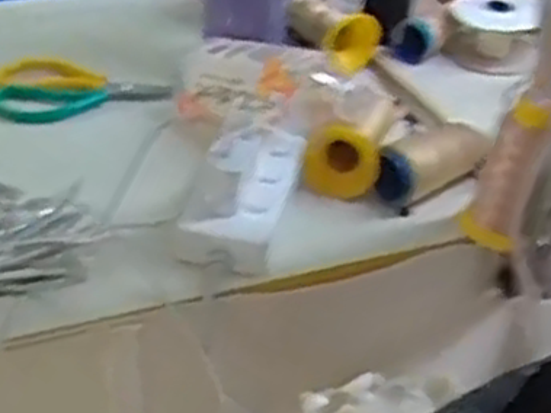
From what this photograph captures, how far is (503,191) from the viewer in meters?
0.81

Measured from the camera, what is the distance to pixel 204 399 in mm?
751

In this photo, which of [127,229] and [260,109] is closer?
[127,229]

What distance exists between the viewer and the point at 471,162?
886 mm

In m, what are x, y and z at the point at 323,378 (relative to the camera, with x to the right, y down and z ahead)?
(0.047, 0.169, 1.021)

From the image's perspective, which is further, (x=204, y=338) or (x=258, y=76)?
(x=258, y=76)

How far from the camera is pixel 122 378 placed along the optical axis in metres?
0.74

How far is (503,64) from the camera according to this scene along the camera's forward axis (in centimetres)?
107.2

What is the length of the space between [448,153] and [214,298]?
0.822ft

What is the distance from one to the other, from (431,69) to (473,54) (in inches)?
2.57

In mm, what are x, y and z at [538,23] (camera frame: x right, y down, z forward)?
(256, -178, 1036)

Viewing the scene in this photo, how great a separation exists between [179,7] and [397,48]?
24.4 cm

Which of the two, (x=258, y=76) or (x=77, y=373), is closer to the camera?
(x=77, y=373)

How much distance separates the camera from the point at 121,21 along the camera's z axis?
1111 mm

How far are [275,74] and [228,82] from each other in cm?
4.0

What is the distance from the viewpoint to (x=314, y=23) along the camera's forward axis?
3.509 ft

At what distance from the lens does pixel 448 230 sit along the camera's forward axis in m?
0.86

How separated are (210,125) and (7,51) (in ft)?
0.79

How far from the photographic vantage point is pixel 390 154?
2.777 feet

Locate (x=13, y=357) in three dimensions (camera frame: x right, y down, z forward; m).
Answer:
(-0.183, 0.105, 0.719)

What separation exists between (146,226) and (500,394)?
1.079 ft
